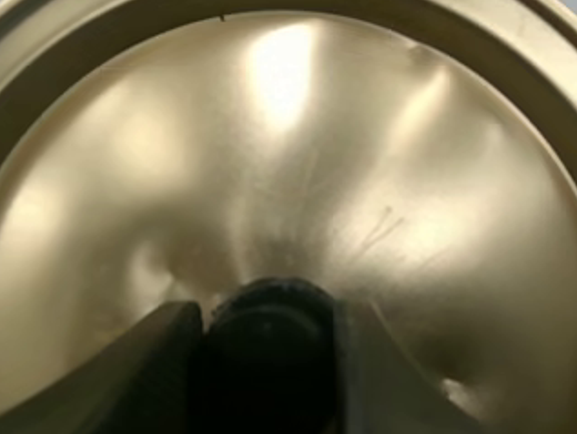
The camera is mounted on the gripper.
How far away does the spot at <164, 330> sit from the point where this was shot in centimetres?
Approx. 11.1cm
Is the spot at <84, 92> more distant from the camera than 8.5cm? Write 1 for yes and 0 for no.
1
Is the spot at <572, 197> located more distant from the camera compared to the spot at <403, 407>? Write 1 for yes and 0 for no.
1
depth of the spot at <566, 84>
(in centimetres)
Approx. 14.5cm
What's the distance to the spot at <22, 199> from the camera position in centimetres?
Approx. 16.1cm
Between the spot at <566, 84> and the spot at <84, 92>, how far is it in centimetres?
Approx. 10.6cm
